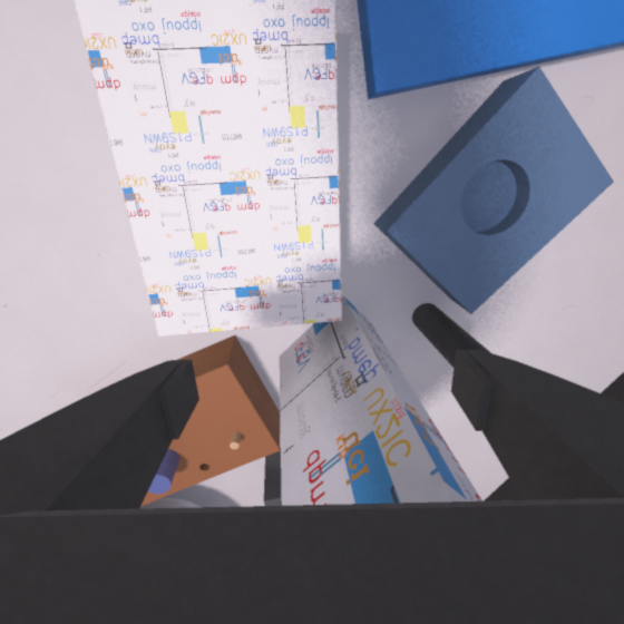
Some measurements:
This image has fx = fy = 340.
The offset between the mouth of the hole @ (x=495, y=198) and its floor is 13 mm.
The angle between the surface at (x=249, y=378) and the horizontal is 90°.
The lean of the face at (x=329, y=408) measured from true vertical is 0°.
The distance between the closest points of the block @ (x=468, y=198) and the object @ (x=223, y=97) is 31 mm.
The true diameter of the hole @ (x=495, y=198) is 44 mm.
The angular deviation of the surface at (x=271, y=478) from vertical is 0°.
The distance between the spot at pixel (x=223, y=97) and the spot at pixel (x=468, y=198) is 156 mm.
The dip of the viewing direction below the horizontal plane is 67°.
